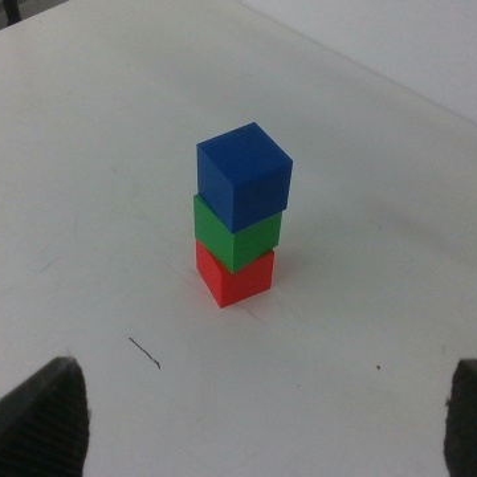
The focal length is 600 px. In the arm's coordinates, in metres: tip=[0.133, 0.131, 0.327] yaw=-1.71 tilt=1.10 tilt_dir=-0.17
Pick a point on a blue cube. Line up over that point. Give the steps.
Blue cube: pixel (243, 160)
Where the gripper would land: below the picture
Offset right in the picture: about 0.003 m
Offset up in the picture: about 0.255 m
Picture right, in the arm's axes = (cos(yaw), sin(yaw)) = (cos(-1.71), sin(-1.71)) = (-0.139, -0.990)
Picture up, in the arm's axes = (-sin(yaw), cos(yaw)) = (0.990, -0.139)
Move = offset right * picture right + offset up * picture up = 0.003 * (-0.139, -0.990) + 0.255 * (0.990, -0.139) = (0.252, -0.038) m
Target = tip + move = (0.133, 0.131) + (0.252, -0.038) = (0.385, 0.093) m
Length of the move = sqrt(0.252^2 + (-0.038)^2) = 0.255 m
Lined up to begin with (within 0.02 m)? 0.255 >= 0.02, so no
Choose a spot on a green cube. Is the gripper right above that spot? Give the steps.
Green cube: pixel (240, 247)
Where the gripper would land: below the picture
Offset right in the picture: about 0.005 m
Offset up in the picture: about 0.244 m
Picture right, in the arm's axes = (cos(yaw), sin(yaw)) = (cos(-1.71), sin(-1.71)) = (-0.139, -0.990)
Picture up, in the arm's axes = (-sin(yaw), cos(yaw)) = (0.990, -0.139)
Move = offset right * picture right + offset up * picture up = 0.005 * (-0.139, -0.990) + 0.244 * (0.990, -0.139) = (0.241, -0.039) m
Target = tip + move = (0.133, 0.131) + (0.241, -0.039) = (0.374, 0.092) m
Length of the move = sqrt(0.241^2 + (-0.039)^2) = 0.244 m
Lined up (within 0.02 m)? 0.244 >= 0.02, so no
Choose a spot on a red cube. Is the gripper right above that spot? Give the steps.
Red cube: pixel (236, 285)
Where the gripper would land: below the picture
Offset right in the picture: about 0.006 m
Offset up in the picture: about 0.255 m
Picture right, in the arm's axes = (cos(yaw), sin(yaw)) = (cos(-1.71), sin(-1.71)) = (-0.139, -0.990)
Picture up, in the arm's axes = (-sin(yaw), cos(yaw)) = (0.990, -0.139)
Move = offset right * picture right + offset up * picture up = 0.006 * (-0.139, -0.990) + 0.255 * (0.990, -0.139) = (0.252, -0.041) m
Target = tip + move = (0.133, 0.131) + (0.252, -0.041) = (0.385, 0.090) m
Length of the move = sqrt(0.252^2 + (-0.041)^2) = 0.255 m
Lined up (within 0.02 m)? 0.255 >= 0.02, so no
